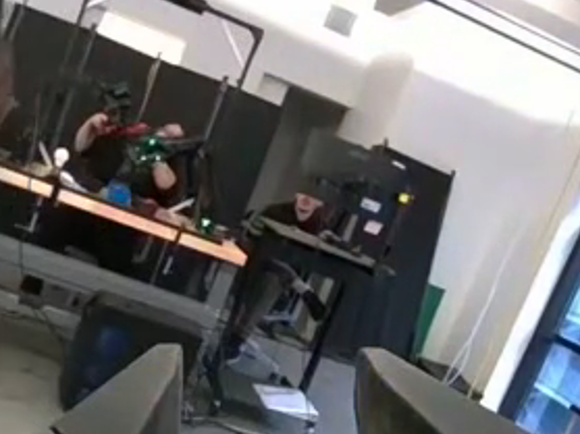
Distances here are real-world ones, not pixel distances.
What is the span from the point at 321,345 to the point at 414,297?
5.003 ft

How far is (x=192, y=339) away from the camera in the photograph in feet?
8.85

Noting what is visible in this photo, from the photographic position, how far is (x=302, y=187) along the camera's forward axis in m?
3.43

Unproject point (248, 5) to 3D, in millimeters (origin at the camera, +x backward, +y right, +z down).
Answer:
(-4714, -302, -1450)

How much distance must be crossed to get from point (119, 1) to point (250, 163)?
1054 millimetres

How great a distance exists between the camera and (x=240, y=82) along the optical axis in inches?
140.16

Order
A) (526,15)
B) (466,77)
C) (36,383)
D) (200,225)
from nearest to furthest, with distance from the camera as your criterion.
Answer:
(36,383), (200,225), (526,15), (466,77)

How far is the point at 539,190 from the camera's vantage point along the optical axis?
16.937 ft

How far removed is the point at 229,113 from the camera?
3255 millimetres

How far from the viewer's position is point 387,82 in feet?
16.14

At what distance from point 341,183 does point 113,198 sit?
1.13 metres

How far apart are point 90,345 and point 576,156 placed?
3934 mm

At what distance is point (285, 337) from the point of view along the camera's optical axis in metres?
4.09

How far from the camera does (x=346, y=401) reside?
4.29m

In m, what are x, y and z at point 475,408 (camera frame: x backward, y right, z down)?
(-0.084, 0.022, 0.023)

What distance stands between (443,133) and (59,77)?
9.505 feet

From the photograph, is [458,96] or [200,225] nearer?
[200,225]

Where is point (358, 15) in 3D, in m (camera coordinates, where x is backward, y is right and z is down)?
(-4.849, 0.453, -1.389)

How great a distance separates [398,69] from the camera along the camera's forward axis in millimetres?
4924

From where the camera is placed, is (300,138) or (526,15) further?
(526,15)

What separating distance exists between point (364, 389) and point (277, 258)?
350.5cm

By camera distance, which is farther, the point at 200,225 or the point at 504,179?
the point at 504,179

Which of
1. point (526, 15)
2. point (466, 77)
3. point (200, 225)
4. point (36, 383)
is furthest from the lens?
point (466, 77)
